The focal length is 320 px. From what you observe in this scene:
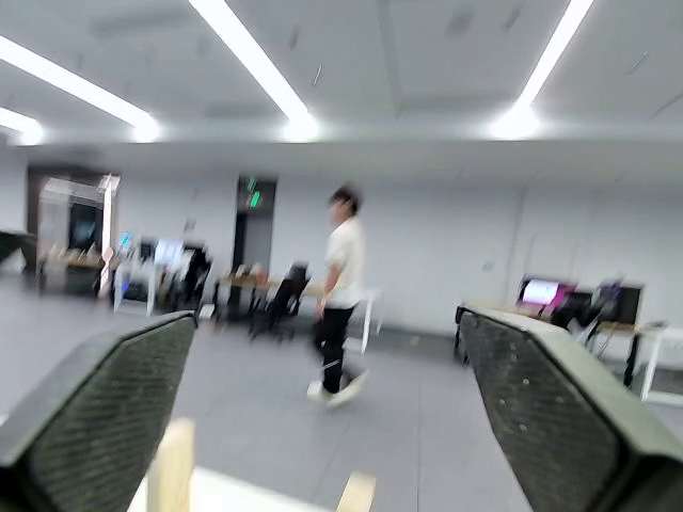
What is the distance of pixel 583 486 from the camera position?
0.054 m

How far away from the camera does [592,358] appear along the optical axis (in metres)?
0.063

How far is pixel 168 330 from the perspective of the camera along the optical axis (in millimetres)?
80

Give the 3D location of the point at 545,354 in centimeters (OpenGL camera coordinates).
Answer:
(4.1, -1.3, -6.3)

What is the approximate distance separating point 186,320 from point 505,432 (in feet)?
0.279

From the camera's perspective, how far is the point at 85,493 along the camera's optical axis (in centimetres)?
5.5

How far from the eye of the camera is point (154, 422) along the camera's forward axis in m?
0.074

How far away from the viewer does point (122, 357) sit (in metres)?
0.064

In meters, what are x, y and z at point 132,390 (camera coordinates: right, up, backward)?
(-0.042, -0.022, -0.067)

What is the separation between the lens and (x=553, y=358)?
0.061m

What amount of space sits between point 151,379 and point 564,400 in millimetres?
84

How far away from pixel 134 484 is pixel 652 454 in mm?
92

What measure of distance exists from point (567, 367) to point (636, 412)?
0.037ft

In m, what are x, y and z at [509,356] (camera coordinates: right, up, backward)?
(0.038, -0.016, -0.072)

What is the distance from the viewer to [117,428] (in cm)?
6.3

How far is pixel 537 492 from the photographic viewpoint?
64mm
